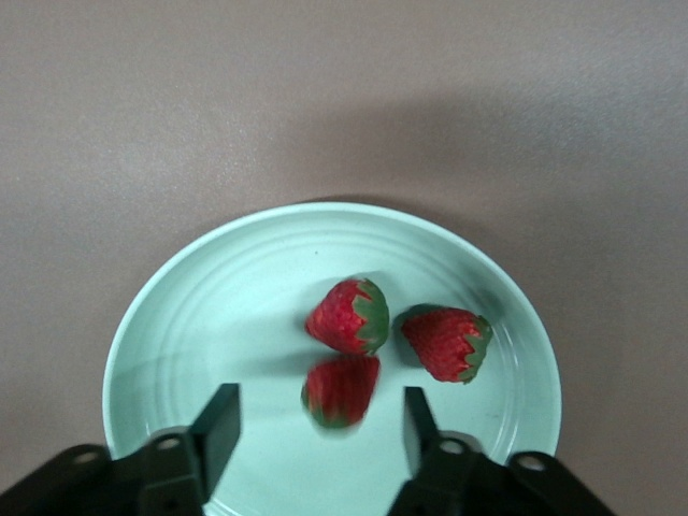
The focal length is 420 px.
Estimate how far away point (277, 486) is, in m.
0.216
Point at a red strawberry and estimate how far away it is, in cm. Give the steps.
Pixel: (349, 319)
Edge pixels: (331, 347), (379, 290)
Apparent size = sqrt((379 - 331)^2 + (347 - 290)^2) = 75 px
Real size ≈ 3.0 cm
Distance = focal length * real size / apparent size = 420 * 3.0 / 75 = 16.8 cm
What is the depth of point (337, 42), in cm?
16.8
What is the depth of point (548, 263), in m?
0.191
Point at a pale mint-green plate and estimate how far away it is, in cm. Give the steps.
Pixel: (218, 316)
Edge pixels: (109, 359), (554, 359)
Apparent size = 554 - 109 = 445 px
Real size ≈ 18.6 cm
Distance = focal length * real size / apparent size = 420 * 18.6 / 445 = 17.6 cm
